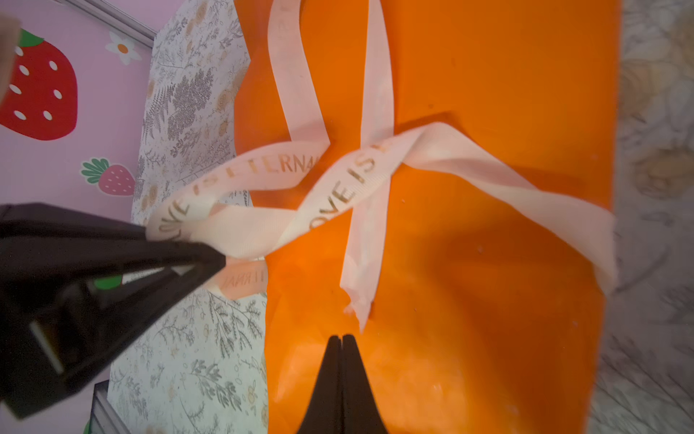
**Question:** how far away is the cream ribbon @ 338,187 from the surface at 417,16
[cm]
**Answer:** around 9.2 centimeters

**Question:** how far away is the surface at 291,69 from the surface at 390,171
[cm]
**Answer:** around 11.7 centimeters

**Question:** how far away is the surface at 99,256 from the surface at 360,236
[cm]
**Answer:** around 11.6 centimeters

